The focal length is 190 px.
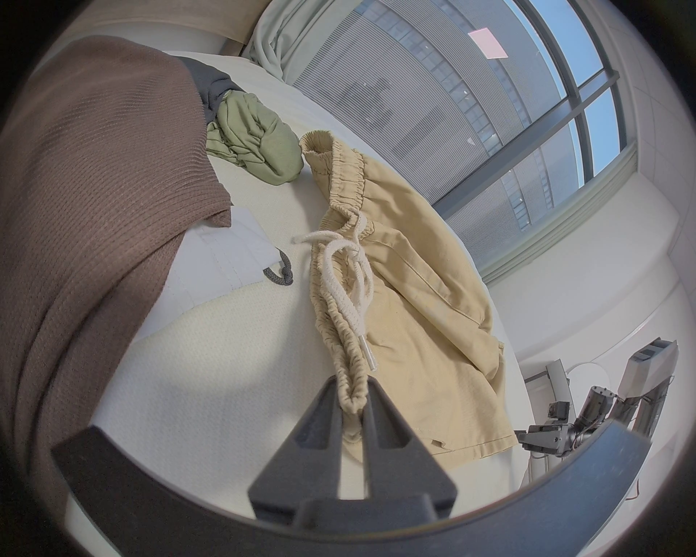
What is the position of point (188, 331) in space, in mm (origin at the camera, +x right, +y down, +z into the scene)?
(-75, 24, 69)

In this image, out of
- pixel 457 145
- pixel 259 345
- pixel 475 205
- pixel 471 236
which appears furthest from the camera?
pixel 471 236

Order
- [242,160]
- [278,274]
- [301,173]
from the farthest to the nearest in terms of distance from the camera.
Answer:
[301,173] > [242,160] > [278,274]

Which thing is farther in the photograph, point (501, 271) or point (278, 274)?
point (501, 271)

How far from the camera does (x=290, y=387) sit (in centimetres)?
8.9

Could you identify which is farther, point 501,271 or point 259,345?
point 501,271

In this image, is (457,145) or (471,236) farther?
(471,236)

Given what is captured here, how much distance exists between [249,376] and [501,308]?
7.020ft

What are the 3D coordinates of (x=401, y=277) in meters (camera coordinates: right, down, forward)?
(0.051, -0.002, 0.181)

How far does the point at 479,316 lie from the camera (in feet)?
0.667

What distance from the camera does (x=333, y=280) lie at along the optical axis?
0.359 ft

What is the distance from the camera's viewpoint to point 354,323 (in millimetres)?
99

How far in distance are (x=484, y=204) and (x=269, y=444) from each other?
5.630 feet

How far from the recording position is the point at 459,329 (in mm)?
194

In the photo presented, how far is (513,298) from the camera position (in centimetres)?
147.5

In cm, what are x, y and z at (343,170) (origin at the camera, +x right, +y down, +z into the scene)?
(-0.5, -9.3, 14.6)

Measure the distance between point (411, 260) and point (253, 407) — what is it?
16.7 cm

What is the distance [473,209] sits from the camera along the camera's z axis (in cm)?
125.2

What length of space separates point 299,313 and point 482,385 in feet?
0.844

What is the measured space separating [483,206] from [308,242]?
5.305 ft

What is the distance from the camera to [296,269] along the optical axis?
0.135 metres

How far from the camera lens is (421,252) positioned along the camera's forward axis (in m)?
0.175

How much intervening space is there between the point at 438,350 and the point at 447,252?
11.3 cm
